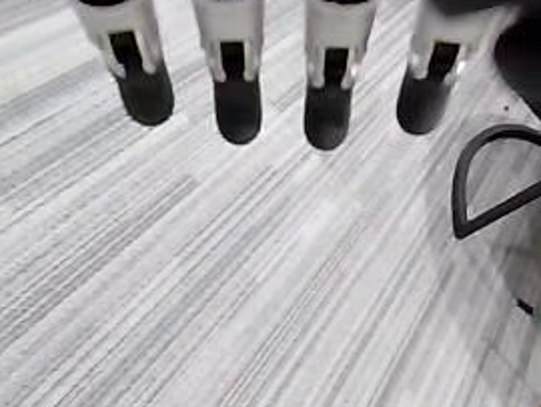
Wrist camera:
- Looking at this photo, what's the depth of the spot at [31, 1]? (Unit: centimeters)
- 82.5 centimeters.
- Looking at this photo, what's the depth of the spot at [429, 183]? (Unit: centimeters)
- 119.9 centimeters.
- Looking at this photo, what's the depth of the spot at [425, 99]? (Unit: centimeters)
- 15.4 centimeters.
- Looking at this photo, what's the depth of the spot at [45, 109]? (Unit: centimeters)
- 74.4 centimeters.
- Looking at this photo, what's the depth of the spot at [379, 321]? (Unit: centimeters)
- 89.2 centimeters.
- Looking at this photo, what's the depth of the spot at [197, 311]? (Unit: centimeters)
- 71.1 centimeters.
